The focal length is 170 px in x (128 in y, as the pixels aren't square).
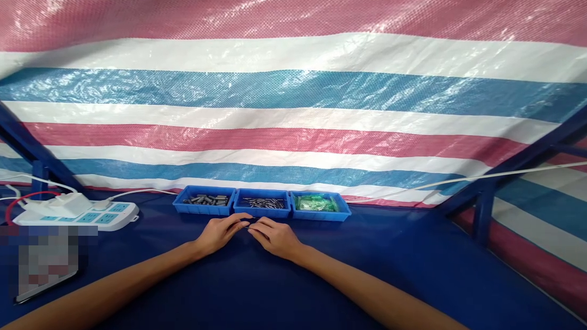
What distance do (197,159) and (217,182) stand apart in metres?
0.108

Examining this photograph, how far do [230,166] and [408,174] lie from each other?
0.490 m

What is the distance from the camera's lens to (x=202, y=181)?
0.441 metres

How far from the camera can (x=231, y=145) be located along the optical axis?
0.375 meters

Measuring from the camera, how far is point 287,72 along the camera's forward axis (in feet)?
0.949

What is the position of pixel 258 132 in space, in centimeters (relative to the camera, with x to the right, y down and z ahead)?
(-7.8, -9.5, 36.3)

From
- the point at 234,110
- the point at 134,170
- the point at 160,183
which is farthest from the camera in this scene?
the point at 160,183

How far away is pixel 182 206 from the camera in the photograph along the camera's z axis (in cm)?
37.4

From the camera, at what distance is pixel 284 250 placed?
1.003ft

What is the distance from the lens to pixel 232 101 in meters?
0.310

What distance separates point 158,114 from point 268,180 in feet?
1.070

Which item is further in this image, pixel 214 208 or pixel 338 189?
pixel 338 189

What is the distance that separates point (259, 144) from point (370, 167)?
293mm

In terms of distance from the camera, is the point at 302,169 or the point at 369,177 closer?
the point at 302,169

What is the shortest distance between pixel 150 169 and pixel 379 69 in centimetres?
56.0

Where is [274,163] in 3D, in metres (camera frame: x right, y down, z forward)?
(-0.050, -0.005, 0.429)

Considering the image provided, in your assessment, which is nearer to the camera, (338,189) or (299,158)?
(299,158)

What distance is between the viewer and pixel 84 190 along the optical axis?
41.6cm

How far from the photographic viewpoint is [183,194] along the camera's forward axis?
402 millimetres

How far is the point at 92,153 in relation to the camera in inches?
13.32

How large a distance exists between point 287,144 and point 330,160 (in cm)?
12.3

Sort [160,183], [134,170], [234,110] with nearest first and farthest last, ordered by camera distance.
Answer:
[234,110]
[134,170]
[160,183]

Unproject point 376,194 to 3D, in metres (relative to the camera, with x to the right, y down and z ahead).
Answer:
(0.246, 0.123, 0.562)
